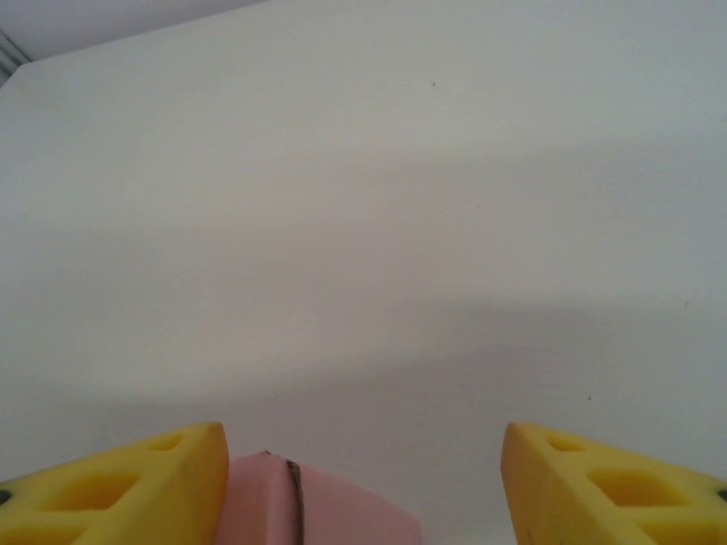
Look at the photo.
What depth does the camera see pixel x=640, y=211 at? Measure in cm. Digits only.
20.4
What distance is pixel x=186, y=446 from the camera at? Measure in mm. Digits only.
78
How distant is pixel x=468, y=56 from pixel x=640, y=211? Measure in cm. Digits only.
16.6
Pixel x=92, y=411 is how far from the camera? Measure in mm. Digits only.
248
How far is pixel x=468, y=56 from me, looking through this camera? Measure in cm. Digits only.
30.3
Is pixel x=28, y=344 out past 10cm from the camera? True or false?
true
